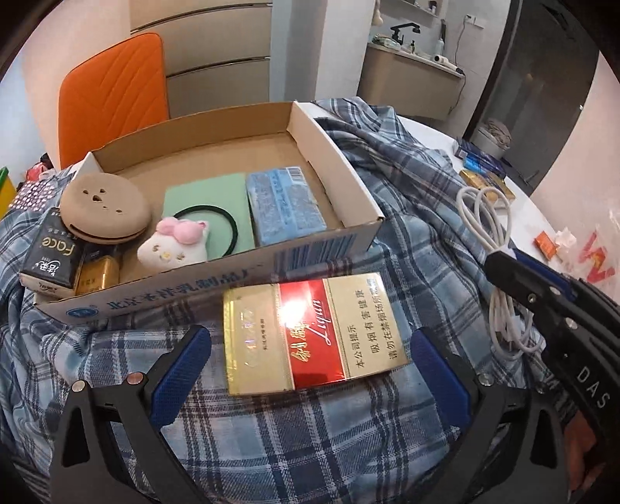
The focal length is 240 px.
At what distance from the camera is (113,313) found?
0.104m

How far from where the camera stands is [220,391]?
0.107 metres

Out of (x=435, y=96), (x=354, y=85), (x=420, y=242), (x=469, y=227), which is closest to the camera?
(x=469, y=227)

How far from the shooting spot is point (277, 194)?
0.504 ft

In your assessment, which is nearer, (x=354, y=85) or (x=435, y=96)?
(x=354, y=85)

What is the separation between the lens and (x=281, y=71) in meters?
1.128

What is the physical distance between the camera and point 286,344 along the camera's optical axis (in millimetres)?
103

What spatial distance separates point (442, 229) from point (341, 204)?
90mm

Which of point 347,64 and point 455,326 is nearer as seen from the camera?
point 455,326

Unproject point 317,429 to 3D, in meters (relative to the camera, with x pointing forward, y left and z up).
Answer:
(0.100, -0.004, -0.088)

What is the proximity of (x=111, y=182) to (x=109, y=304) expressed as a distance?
0.353ft

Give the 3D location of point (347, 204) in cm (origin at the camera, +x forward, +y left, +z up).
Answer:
(16.6, -2.7, 3.9)

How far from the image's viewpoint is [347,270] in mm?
152

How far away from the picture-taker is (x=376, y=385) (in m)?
0.112

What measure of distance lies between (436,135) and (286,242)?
37.7 centimetres

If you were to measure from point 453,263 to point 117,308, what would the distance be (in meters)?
0.237

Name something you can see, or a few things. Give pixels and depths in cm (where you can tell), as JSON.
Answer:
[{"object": "blue tissue pack", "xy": [283, 209], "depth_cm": 14.7}, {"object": "cardboard box", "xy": [330, 147], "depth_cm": 17.3}, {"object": "beige round cushion", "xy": [103, 207]}, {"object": "coiled white cable", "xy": [488, 240]}, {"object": "blue plaid shirt", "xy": [302, 438], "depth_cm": 9.7}, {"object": "pink-and-white plush toy", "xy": [176, 244], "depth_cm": 11.8}]

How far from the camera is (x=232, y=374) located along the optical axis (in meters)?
0.095
